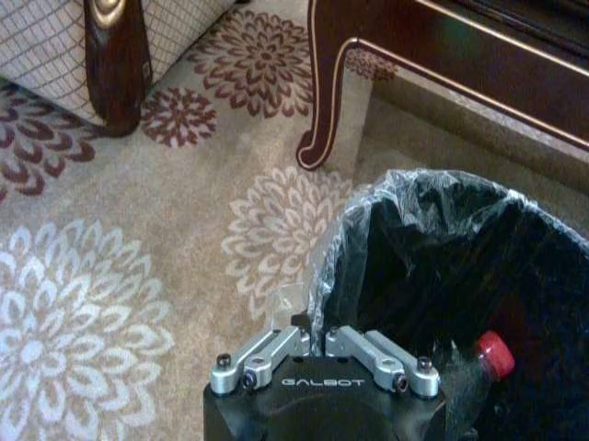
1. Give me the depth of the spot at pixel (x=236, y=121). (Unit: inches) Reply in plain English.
Estimated at 35.8 inches.
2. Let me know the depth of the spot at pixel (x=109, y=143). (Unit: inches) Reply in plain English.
The depth is 30.2 inches.
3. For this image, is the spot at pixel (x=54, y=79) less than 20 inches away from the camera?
nope
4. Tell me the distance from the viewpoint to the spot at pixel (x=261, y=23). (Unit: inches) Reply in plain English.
Around 48.5 inches.
